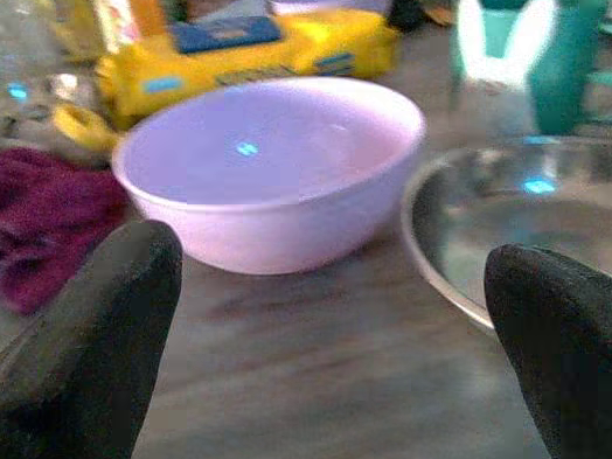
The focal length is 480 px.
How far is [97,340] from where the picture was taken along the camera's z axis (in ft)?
0.204

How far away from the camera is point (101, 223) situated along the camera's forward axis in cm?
23.2

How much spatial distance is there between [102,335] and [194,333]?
0.404ft

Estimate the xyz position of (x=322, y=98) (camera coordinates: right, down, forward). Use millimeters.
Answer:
(9, -68, 245)

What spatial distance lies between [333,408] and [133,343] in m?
0.094

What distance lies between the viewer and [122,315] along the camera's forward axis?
6.9 cm

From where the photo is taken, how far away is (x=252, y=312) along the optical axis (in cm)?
18.8

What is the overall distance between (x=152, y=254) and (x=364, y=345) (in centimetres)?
10.7

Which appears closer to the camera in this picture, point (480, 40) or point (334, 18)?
point (480, 40)

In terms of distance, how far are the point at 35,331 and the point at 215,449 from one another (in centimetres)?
9.8

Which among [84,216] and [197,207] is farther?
[84,216]

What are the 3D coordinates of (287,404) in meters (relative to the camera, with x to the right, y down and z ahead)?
(-0.006, 0.057, 0.154)

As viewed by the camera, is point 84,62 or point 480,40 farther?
point 84,62

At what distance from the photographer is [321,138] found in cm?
24.3

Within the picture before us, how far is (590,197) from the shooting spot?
0.210 metres

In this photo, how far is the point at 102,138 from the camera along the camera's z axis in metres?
0.264

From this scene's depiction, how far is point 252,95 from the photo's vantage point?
248 millimetres

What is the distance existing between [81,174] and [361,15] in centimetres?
24.9

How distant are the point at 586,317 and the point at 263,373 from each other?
118 mm

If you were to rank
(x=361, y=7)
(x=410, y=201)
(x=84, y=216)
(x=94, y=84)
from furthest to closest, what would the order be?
1. (x=361, y=7)
2. (x=94, y=84)
3. (x=84, y=216)
4. (x=410, y=201)

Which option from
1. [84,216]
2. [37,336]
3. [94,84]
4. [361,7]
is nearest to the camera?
[37,336]

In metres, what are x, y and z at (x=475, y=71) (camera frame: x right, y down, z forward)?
(0.091, -0.085, 0.252)

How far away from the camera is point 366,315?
0.592 feet
